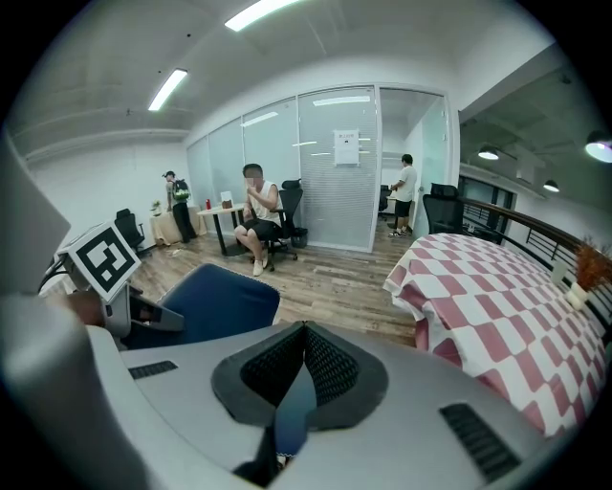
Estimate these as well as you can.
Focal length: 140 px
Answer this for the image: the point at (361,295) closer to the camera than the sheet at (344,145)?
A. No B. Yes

B.

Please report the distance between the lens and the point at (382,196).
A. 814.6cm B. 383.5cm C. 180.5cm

B.

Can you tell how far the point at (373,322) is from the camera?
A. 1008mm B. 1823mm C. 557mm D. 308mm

A.

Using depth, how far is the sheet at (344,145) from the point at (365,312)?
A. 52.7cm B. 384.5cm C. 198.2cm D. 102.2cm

C.

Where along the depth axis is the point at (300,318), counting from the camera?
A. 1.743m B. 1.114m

B.

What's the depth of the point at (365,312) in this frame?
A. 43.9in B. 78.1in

A.

